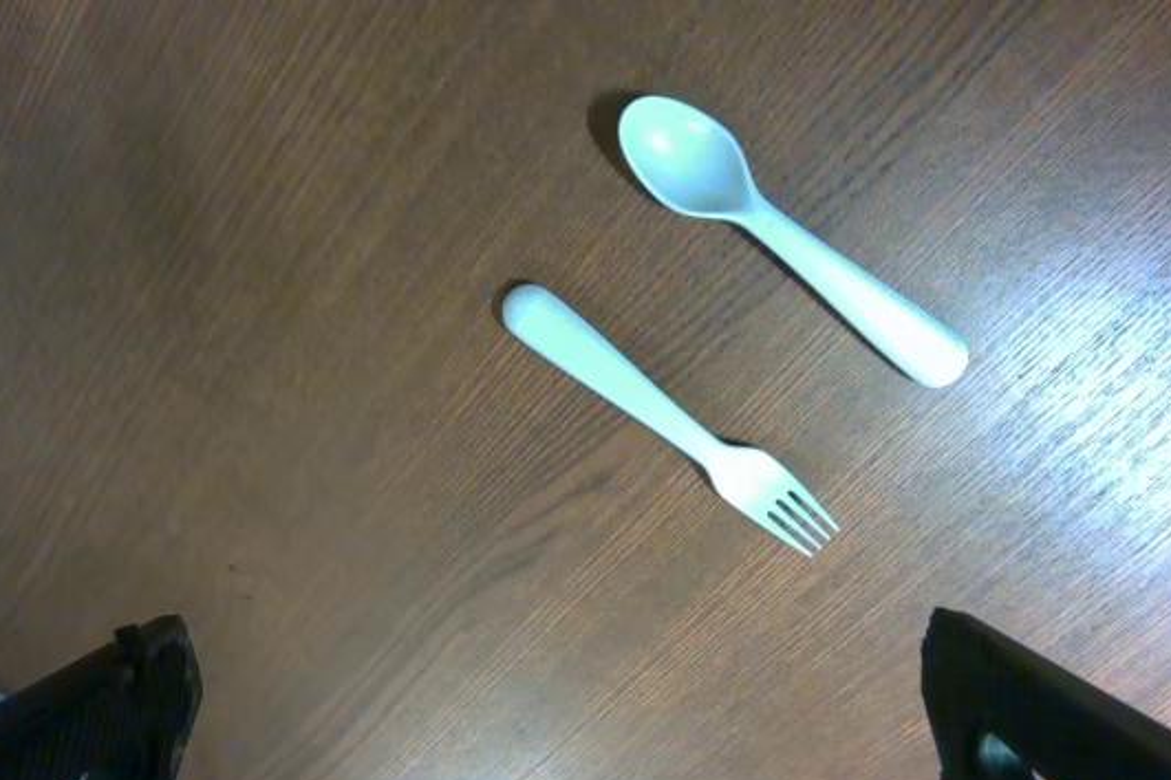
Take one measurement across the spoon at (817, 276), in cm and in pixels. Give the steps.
Real size ≈ 15.9 cm
Endpoints: (628, 107), (940, 386)
Apparent size = √((940 − 628)² + (386 − 107)²) = 419 px
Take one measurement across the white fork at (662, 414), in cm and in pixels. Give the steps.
Real size ≈ 16.9 cm
Endpoints: (505, 297), (829, 538)
Apparent size = √((829 − 505)² + (538 − 297)²) = 404 px
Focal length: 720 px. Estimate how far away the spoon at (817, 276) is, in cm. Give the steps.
Distance = focal length × real size ÷ apparent size = 720 × 15.9 ÷ 419 = 27.3 cm
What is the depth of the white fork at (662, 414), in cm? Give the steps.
Distance = focal length × real size ÷ apparent size = 720 × 16.9 ÷ 404 = 30.1 cm
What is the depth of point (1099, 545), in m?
0.292
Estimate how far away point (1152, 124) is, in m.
0.250
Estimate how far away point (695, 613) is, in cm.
31.9
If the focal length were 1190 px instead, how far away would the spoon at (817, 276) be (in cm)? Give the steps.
Distance = focal length × real size ÷ apparent size = 1190 × 15.9 ÷ 419 = 45.2 cm
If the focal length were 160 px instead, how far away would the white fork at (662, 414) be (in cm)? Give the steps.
Distance = focal length × real size ÷ apparent size = 160 × 16.9 ÷ 404 = 6.7 cm
